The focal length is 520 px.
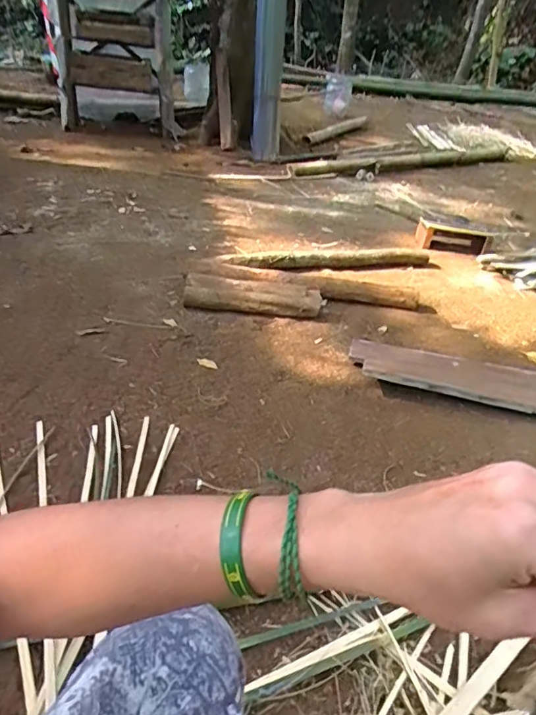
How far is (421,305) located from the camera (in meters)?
1.968

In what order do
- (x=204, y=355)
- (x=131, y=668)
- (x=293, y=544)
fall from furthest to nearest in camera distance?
(x=204, y=355) → (x=131, y=668) → (x=293, y=544)

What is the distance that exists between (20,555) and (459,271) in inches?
92.84

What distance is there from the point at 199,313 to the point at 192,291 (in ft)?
0.258

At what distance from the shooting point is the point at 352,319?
1.867 meters

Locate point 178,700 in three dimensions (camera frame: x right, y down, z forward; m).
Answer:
(-0.065, 0.249, 0.373)

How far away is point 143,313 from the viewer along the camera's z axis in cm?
181.7

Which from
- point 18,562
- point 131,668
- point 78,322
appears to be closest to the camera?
point 18,562

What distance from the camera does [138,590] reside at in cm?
27.9

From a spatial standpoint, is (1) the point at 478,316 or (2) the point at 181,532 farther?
(1) the point at 478,316

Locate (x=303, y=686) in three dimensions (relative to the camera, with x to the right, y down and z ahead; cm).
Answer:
(5.4, 50.6, 79.3)

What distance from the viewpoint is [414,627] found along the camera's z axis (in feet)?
2.872

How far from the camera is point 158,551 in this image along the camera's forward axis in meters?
0.278

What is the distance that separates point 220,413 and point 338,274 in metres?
0.963

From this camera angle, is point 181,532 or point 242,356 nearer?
point 181,532

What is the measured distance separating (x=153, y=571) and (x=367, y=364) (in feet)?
4.195

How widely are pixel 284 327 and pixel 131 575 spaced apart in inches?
60.99

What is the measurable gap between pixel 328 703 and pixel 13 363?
118.7cm

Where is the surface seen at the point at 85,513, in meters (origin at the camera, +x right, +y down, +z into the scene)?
(-0.107, 0.092, 0.303)

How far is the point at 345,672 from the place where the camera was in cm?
81.3

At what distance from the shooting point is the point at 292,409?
1391 mm

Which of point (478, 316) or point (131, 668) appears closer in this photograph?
point (131, 668)

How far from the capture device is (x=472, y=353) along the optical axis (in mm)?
1741
